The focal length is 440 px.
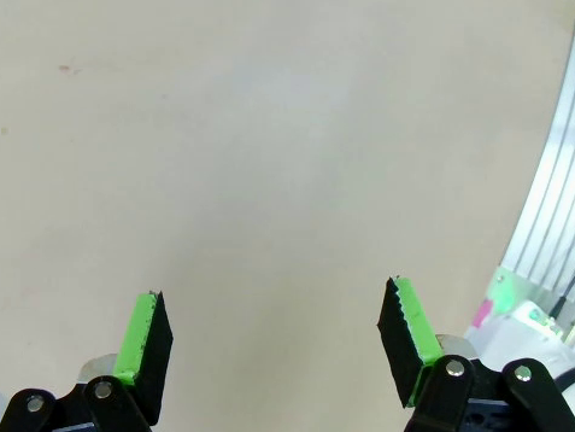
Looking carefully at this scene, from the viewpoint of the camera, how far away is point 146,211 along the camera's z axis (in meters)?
0.348

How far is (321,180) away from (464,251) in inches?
6.00

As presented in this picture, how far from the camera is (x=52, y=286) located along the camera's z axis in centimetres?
34.6

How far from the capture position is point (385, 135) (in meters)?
0.363

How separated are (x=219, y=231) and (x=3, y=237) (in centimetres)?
20.0

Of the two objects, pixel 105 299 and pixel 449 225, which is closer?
pixel 105 299

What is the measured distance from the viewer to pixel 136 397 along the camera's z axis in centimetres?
9.7

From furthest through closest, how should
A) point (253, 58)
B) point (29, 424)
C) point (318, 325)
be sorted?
point (318, 325) → point (253, 58) → point (29, 424)

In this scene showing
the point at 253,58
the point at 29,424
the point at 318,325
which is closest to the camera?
the point at 29,424

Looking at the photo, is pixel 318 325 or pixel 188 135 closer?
pixel 188 135

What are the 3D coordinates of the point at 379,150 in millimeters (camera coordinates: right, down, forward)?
(78, -55, 363)

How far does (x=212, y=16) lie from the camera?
0.334 meters

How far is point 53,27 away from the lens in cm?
31.8

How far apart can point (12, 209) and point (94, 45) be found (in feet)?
0.531

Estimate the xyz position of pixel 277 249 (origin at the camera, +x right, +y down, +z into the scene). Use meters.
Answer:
(-0.008, 0.028, 0.364)

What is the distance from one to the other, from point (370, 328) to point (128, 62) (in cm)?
31.2

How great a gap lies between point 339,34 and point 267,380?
30.9cm

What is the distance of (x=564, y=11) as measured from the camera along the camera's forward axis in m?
0.371

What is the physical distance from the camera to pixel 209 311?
0.364 metres

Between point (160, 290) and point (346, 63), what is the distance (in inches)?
9.75

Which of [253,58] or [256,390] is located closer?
[253,58]

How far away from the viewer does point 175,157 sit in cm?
34.5

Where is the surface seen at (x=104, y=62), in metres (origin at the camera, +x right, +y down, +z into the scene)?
(-0.152, -0.129, 0.328)
